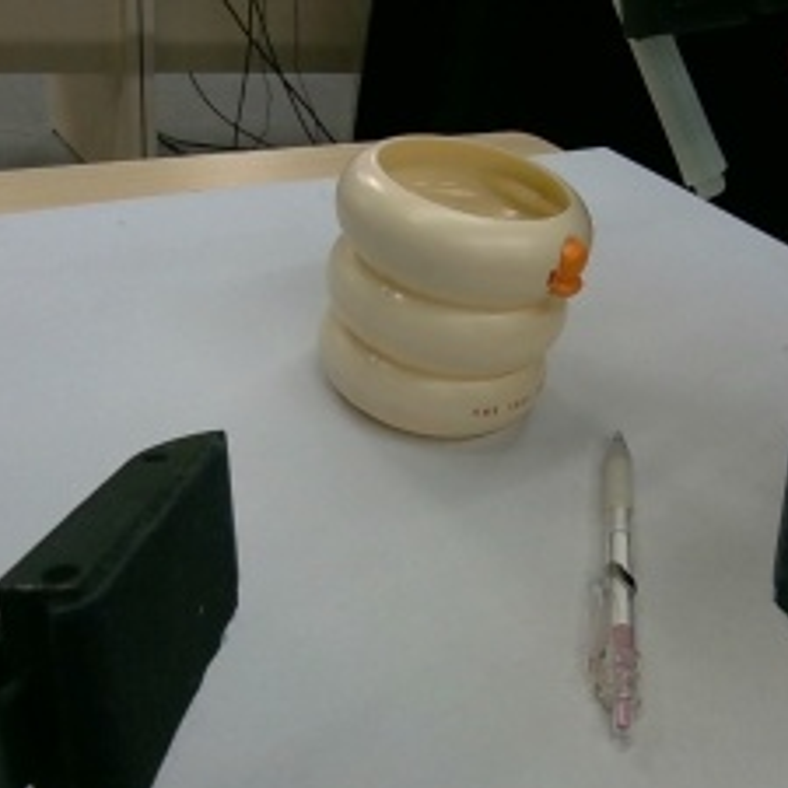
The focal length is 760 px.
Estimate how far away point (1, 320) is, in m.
0.324
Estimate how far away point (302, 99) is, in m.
1.856
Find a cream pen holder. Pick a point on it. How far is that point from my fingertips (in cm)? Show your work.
Where the fingertips would meet: at (517, 464), depth ~ 11.2 cm
Cream pen holder: at (467, 225), depth ~ 26.1 cm
Ahead = object depth - fingertip depth = 26.1 - 11.2 = 14.9 cm
Right of the fingertips ~ -0.3 cm
Down from the fingertips ~ -7.3 cm
Straight-line distance = sqrt(ahead**2 + right**2 + down**2) = sqrt(14.9**2 + (-0.3)**2 + (-7.3)**2) = 16.6 cm
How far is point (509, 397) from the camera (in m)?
0.313
